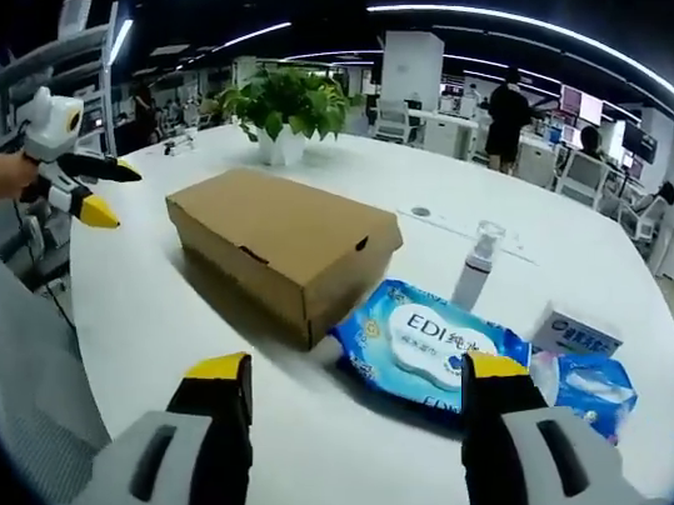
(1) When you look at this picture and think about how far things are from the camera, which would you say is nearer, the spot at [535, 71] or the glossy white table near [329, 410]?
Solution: glossy white table near [329, 410]
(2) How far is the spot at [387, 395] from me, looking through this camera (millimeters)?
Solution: 206
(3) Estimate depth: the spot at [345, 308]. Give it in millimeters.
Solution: 272
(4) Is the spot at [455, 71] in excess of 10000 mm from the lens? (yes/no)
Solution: No
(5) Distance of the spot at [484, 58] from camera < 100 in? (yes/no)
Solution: No
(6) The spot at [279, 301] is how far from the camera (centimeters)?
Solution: 23.1
